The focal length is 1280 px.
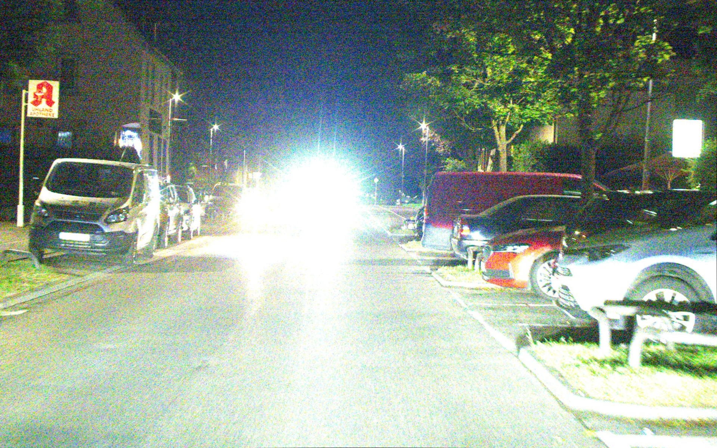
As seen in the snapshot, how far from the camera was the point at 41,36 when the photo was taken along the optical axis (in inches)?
676

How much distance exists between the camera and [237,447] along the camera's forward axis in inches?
297

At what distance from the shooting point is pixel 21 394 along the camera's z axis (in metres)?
9.25

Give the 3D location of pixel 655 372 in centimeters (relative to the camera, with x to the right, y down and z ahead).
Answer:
(213, 108, 909)

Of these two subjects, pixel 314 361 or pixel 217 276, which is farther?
pixel 217 276

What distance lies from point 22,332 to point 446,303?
6.02 m

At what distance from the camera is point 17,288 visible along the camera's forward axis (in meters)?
16.5

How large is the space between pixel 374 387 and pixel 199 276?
12.1 m

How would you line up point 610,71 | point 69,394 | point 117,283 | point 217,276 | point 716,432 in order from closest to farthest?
point 716,432 → point 69,394 → point 610,71 → point 117,283 → point 217,276

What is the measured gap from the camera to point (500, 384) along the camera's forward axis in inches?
387

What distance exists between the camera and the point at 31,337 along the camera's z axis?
1252 cm

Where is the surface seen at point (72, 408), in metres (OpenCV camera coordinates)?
(-1.94, 1.29, 8.76)

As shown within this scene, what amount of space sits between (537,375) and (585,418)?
5.97 feet

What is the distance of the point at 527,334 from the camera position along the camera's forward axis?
43.0 feet

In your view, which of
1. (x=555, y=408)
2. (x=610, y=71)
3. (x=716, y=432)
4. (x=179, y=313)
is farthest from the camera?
(x=610, y=71)

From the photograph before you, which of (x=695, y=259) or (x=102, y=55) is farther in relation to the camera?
(x=102, y=55)

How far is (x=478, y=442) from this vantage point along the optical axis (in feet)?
25.1

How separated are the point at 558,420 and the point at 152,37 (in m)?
49.2

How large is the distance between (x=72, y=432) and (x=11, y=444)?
487 mm

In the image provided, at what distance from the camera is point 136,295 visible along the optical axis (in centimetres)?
1744

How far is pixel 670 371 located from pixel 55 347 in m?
5.65

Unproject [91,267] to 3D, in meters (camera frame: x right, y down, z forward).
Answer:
(-4.60, 0.83, 22.25)

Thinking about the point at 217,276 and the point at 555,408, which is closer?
the point at 555,408
